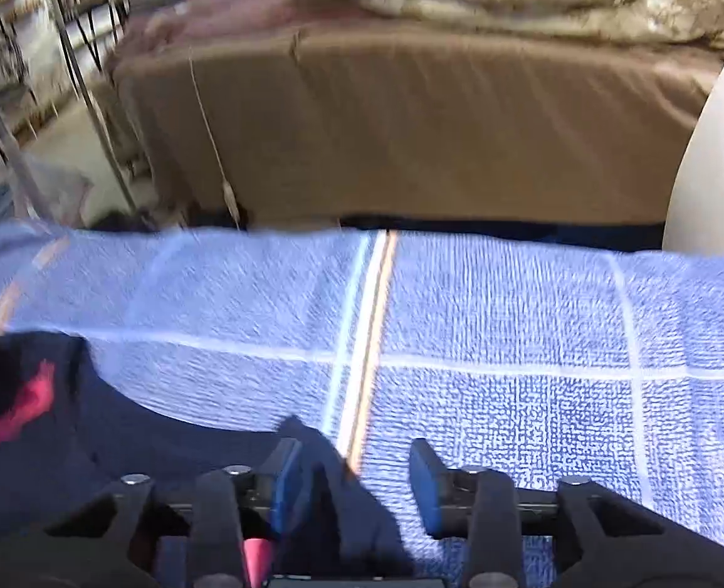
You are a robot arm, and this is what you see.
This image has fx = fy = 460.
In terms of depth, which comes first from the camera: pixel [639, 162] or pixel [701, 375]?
Pixel [701, 375].

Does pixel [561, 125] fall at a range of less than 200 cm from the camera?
Yes.

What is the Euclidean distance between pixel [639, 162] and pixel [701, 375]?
Approx. 80.8 cm.

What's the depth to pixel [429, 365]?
Approx. 24.1 cm.

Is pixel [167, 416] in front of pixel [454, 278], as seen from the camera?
Yes.

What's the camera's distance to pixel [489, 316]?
Approx. 25.7 cm.

